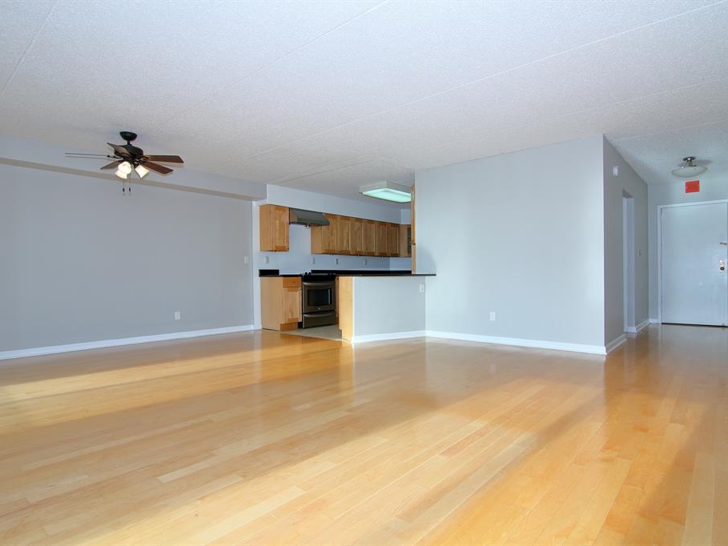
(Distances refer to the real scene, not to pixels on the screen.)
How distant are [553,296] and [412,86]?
301cm

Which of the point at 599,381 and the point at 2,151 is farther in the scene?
the point at 2,151

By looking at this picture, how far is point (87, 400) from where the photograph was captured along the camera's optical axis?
325 cm

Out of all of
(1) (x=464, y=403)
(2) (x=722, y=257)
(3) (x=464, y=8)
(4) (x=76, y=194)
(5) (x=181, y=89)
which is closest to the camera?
(3) (x=464, y=8)

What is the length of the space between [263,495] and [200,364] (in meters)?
2.98

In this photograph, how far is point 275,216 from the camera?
24.2 ft

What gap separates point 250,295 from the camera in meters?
7.31

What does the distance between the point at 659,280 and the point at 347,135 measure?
6.15 m

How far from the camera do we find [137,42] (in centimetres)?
278

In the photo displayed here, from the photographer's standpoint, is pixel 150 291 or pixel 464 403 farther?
pixel 150 291

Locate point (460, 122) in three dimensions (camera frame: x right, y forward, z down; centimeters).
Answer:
(96, 423, -151)

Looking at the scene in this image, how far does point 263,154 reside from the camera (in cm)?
543

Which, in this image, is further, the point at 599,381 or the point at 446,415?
the point at 599,381

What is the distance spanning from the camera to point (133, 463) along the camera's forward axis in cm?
215

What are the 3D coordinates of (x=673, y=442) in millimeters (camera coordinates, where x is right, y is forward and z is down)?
(1655, 2248, 905)

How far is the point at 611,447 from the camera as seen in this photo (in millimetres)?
2193

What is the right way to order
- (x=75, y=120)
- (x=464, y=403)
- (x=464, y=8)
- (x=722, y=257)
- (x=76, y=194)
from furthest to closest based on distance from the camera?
1. (x=722, y=257)
2. (x=76, y=194)
3. (x=75, y=120)
4. (x=464, y=403)
5. (x=464, y=8)

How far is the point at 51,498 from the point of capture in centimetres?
182

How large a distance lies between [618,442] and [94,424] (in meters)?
3.10

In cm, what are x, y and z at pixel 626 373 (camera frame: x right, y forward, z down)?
(237, 380, 91)

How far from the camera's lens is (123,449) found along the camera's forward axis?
2.32 m

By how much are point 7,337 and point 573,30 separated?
621cm

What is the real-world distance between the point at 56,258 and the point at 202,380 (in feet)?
9.75
